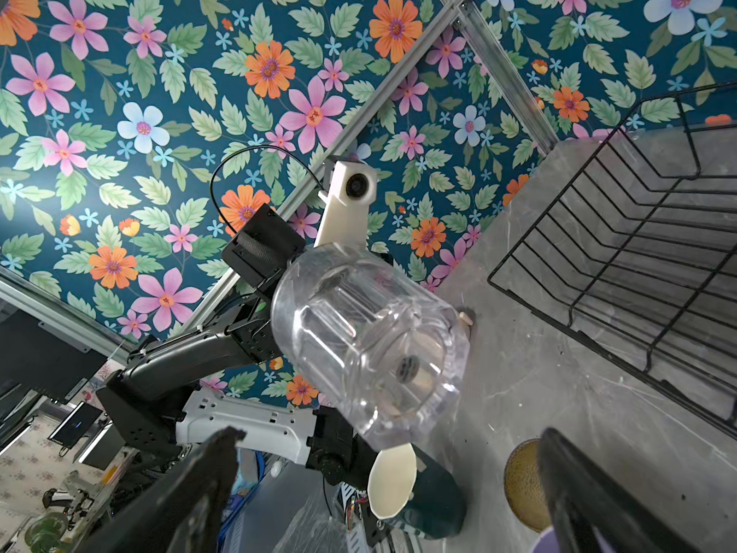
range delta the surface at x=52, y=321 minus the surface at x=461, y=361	531 mm.
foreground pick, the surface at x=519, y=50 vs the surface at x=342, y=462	The surface at x=342, y=462.
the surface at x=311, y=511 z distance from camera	631 mm.
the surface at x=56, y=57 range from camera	591 mm.
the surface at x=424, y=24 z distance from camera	672 mm.
